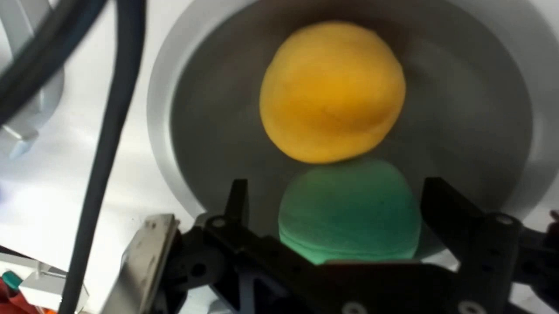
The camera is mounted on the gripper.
If this photo were flipped top-to-bottom, would the curved grey handle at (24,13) be to the right or left of the green ball at (350,217)?
=> left
If someone pokes the right side of the curved grey handle from the camera's perspective, does it slide farther or closer with respect to the green ball at (350,217)?
=> farther
If a gradient fades the image to black at its bottom edge, which of the green ball at (350,217) or the curved grey handle would be dimmed more?
=> the green ball
Which vertical edge of the picture, left or right, is nearest to the round grey sink basin at (470,136)?
=> right
